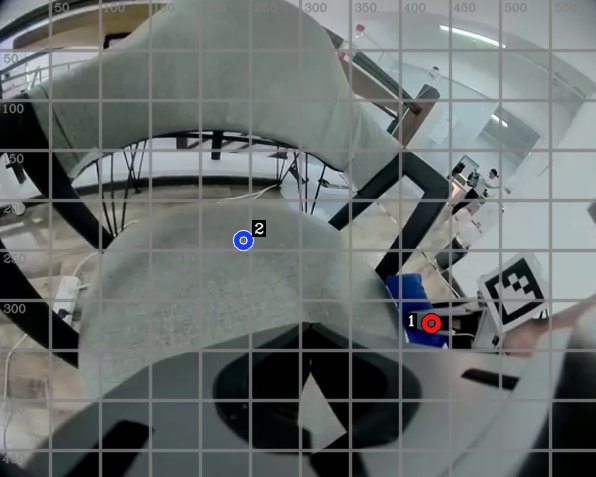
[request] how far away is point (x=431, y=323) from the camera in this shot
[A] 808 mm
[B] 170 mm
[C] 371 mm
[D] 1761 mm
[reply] [B]
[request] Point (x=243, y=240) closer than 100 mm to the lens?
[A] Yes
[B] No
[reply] [B]
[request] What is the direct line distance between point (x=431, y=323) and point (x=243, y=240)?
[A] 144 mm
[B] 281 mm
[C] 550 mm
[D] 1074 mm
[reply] [B]
